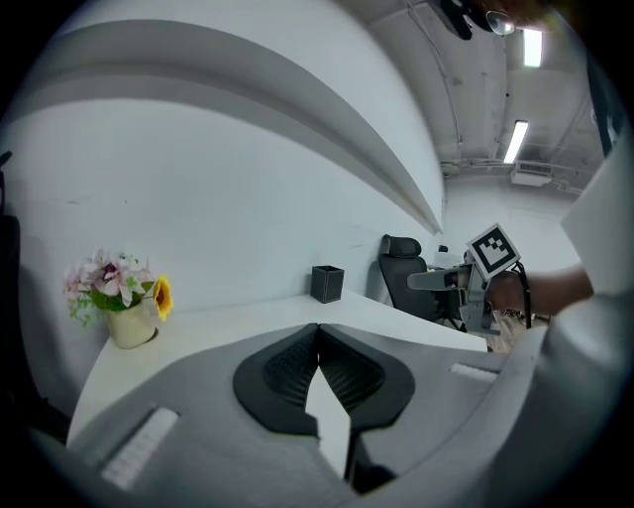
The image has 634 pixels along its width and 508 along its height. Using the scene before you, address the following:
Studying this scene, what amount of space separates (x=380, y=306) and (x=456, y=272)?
0.374m

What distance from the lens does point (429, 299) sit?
3.082 feet

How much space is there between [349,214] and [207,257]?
61.3cm

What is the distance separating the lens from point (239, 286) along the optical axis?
16.37 inches

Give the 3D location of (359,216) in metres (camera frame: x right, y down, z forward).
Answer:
(0.225, -0.192, 0.773)

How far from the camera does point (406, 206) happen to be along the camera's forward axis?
130.3 centimetres

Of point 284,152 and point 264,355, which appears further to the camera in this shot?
point 284,152

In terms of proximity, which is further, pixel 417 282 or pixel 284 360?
pixel 417 282

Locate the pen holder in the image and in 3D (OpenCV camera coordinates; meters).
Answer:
[327,284], at (0.035, 0.109, 0.505)

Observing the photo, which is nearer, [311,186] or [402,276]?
[311,186]

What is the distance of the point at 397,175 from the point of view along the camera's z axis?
91.2cm

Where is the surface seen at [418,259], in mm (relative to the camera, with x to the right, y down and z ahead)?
(791, 54, 1036)

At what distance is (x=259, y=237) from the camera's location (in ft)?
1.444

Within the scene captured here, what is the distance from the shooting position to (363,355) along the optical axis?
6.6 centimetres

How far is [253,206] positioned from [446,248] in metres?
4.455

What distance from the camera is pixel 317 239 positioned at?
599 millimetres

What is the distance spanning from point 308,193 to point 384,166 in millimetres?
629

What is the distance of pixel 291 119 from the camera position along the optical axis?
435mm
